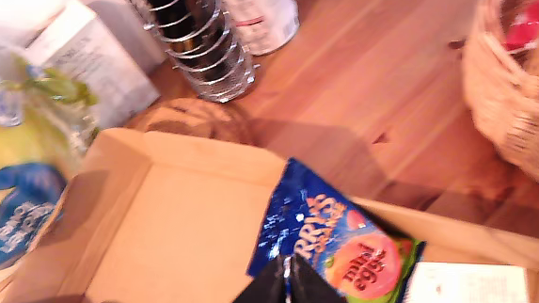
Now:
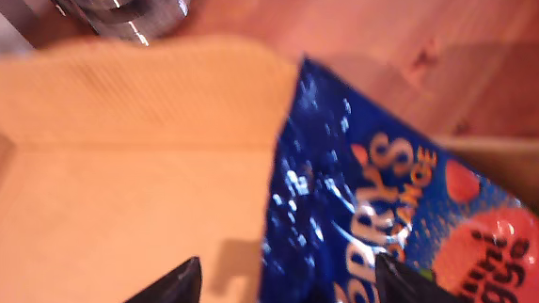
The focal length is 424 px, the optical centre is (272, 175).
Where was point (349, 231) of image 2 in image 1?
[298, 234]
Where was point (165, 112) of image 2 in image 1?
[230, 165]
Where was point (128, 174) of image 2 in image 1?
[208, 187]
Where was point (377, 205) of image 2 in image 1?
[314, 225]
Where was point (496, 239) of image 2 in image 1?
[370, 248]
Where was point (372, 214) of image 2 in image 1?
[310, 228]
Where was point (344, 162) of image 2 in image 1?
[302, 205]
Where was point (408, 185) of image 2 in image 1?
[330, 218]
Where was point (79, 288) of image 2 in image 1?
[181, 240]
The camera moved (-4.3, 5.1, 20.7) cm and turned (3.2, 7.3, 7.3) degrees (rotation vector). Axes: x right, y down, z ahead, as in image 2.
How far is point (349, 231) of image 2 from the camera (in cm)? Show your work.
In image 1: (298, 234)
Lens distortion: small
Without the rotation = (298, 234) rotated by (-3.2, -7.3, -7.3) degrees = (253, 258)
Disparity in x = 253 - 349 = -96 px
Pixels from centre = 253 - 272 = -19 px
Depth = (focal length * move right - pixels from centre * move ahead) / disparity = (424 * (-4.3) - (-19) * 20.7) / (-96) = (-1823.2 - (-393.3)) / (-96) = -1429.9 / (-96) = 14.9 cm
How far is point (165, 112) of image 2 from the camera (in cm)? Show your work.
In image 1: (230, 165)
Lens distortion: small
Without the rotation = (230, 165) rotated by (-3.2, -7.3, -7.3) degrees = (175, 198)
Disparity in y = 198 - 112 = 86 px
Pixels from centre = 198 - 175 = 23 px
Depth = (focal length * move down - pixels from centre * move ahead) / disparity = (424 * 5.1 - 23 * 20.7) / 86 = (2162.4 - 476.1) / 86 = 1686.3 / 86 = 19.6 cm
